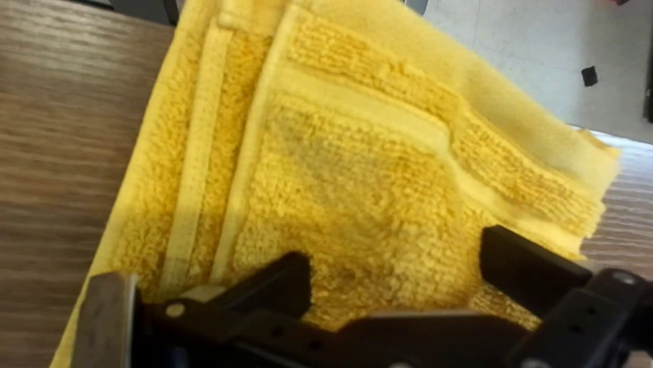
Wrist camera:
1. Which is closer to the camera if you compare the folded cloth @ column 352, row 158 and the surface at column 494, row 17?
folded cloth @ column 352, row 158
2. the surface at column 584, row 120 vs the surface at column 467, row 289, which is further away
surface at column 584, row 120
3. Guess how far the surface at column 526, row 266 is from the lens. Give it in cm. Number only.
12.3
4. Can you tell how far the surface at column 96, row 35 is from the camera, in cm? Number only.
12.3
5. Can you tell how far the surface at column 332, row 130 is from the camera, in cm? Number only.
12.6
